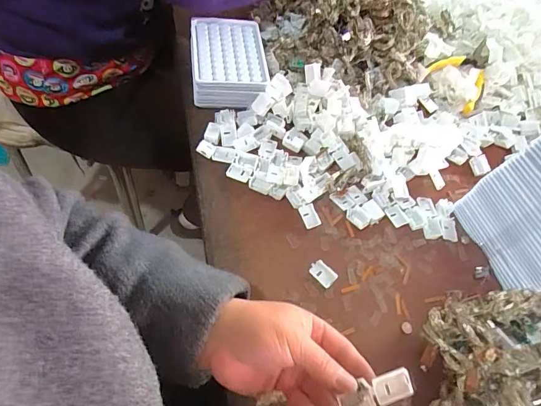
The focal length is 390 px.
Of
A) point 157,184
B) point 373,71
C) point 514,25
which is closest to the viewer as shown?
point 373,71

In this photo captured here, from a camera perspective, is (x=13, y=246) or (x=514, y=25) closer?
(x=13, y=246)

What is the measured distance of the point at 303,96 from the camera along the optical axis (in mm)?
525

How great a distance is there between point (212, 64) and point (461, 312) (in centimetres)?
50.7

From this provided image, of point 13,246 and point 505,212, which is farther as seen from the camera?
point 505,212

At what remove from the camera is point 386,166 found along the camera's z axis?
1.614 feet

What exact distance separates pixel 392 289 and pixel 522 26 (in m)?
0.56

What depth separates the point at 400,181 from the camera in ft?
1.64

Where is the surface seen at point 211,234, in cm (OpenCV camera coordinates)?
(-6.5, 3.5, 42.3)

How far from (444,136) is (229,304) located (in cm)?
40.9

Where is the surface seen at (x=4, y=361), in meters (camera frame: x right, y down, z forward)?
(-0.138, 0.082, 0.198)

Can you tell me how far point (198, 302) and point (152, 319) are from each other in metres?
0.04

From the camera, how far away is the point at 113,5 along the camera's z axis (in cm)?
57.8

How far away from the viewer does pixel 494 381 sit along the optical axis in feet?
1.23

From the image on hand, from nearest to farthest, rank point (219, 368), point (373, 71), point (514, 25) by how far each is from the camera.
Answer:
point (219, 368), point (373, 71), point (514, 25)

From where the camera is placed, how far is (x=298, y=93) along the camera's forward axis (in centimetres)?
52.9

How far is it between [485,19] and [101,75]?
674mm

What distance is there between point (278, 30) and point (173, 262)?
0.45 meters

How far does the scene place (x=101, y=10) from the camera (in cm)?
58.1

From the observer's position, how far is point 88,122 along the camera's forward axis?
2.227 ft

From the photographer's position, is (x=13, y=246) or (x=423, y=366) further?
(x=423, y=366)

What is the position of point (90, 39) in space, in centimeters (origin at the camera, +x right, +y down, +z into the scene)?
(-28.8, -26.0, 61.4)

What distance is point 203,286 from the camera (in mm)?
305
